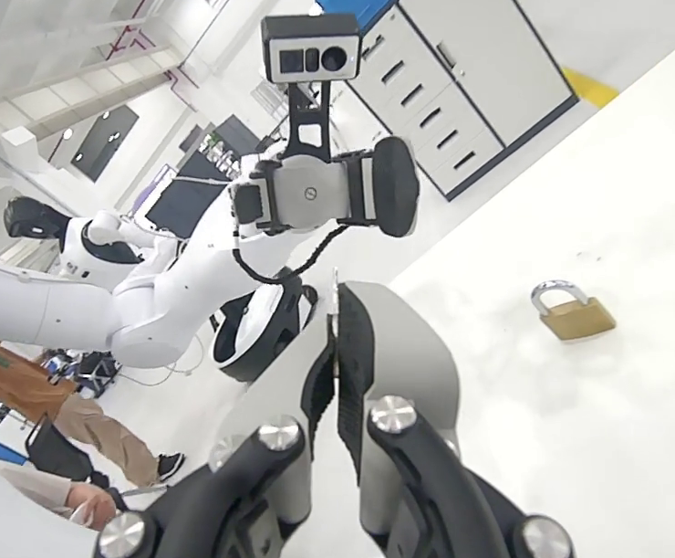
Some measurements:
### How far is the lock at [571, 312] located from point [214, 84]? Use cm. A rough figure will do.
656

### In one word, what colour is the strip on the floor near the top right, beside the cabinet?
Yellow

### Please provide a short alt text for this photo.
A robot gripper is held beside a white work surface in a laboratory, with a white robotic arm in view.

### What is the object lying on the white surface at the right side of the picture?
A brass padlock

### how far apart point [538, 171] and point [117, 43]
Use cm. A rough figure will do.
668

### Point [633, 148] vs point [214, 84]: is the first one farther from the camera? Answer yes or no.
No

### Of point [585, 258] and the lock at [571, 312], which lies nearer to the camera?
lock at [571, 312]

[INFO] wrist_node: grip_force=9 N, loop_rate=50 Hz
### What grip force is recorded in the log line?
9 N

